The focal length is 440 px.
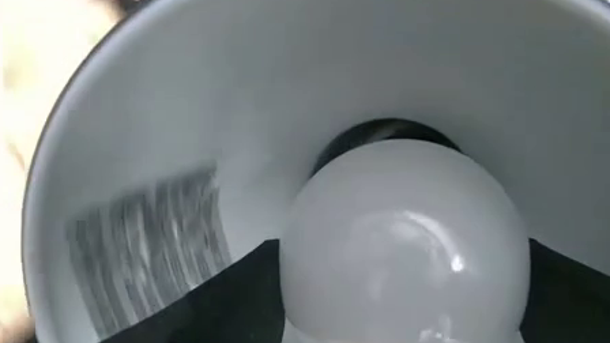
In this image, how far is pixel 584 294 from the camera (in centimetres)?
6.9

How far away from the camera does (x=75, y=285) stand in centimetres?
10.4

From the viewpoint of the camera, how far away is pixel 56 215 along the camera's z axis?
0.097 metres

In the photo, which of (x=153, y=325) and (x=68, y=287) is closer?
(x=153, y=325)

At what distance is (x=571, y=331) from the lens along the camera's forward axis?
7.0 cm

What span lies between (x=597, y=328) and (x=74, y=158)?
0.334 feet

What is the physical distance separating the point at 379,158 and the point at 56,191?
6.6 centimetres

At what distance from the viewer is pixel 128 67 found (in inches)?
3.81

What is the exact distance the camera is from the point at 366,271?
3.24 inches

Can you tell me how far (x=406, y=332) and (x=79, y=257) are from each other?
0.074m

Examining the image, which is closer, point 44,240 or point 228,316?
point 228,316

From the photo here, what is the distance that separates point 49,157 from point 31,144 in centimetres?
36.2

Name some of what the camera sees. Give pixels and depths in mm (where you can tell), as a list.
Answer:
- white lightbulb (403, 263): 81 mm
- socket (386, 128)

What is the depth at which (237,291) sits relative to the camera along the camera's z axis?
78mm

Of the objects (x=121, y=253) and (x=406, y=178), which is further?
(x=121, y=253)

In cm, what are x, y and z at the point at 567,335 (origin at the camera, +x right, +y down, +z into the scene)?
(4.6, 2.9, 7.1)

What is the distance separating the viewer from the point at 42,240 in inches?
3.80

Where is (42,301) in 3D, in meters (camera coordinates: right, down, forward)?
(-0.054, 0.027, 0.098)
